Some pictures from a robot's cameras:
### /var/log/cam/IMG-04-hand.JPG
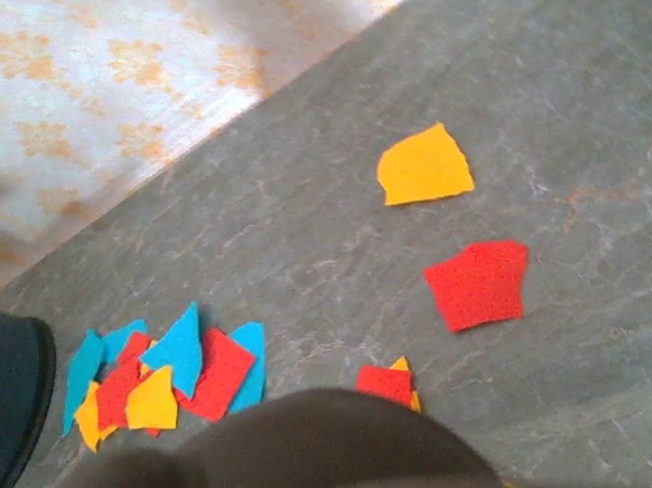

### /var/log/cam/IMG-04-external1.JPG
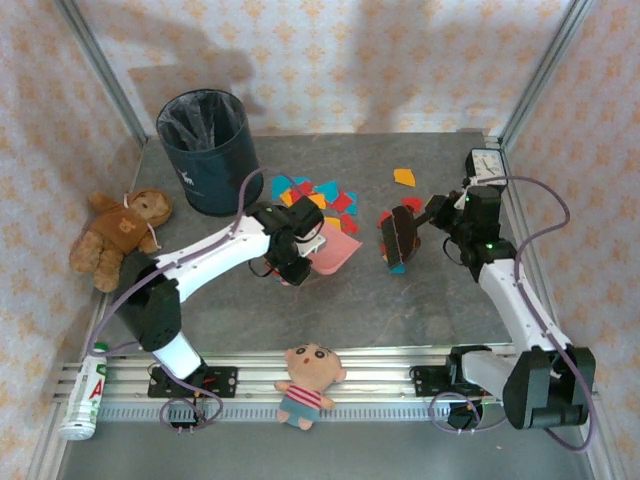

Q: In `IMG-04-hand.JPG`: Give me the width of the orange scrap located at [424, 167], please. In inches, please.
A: 2.4
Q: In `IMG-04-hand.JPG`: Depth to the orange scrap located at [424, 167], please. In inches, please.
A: 13.9
